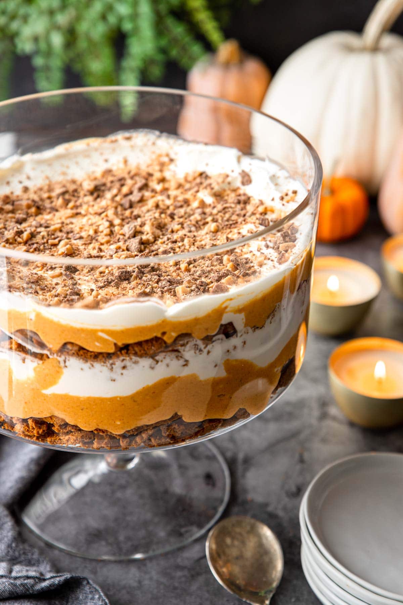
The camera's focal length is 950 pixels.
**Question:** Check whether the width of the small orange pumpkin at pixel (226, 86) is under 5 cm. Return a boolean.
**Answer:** False

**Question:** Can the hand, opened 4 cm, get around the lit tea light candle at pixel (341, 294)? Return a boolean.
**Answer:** False

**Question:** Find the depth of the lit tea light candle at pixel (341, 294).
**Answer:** About 74 cm

